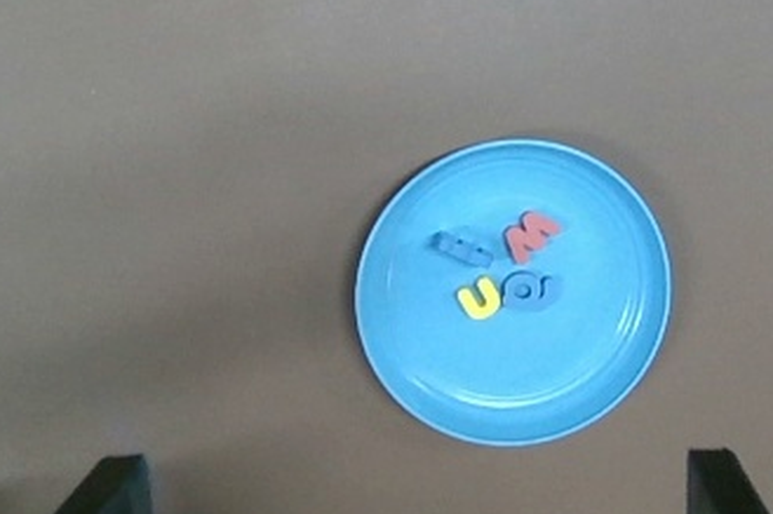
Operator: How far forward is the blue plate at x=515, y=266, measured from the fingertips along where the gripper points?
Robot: approximately 16.2 inches
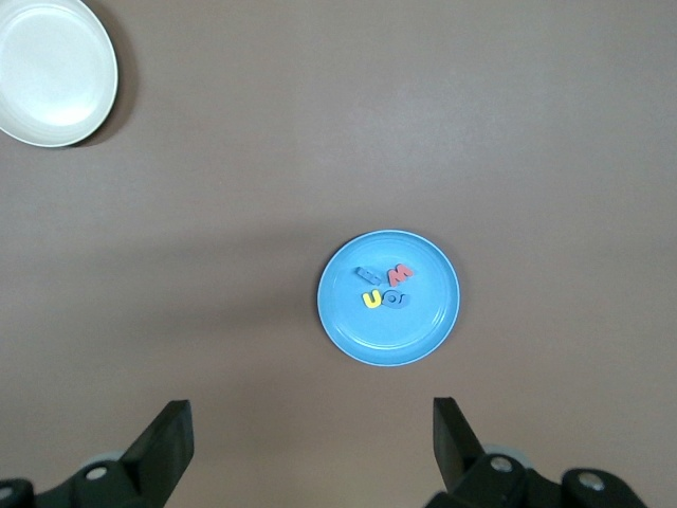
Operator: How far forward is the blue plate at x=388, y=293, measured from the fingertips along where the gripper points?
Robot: approximately 16.5 inches
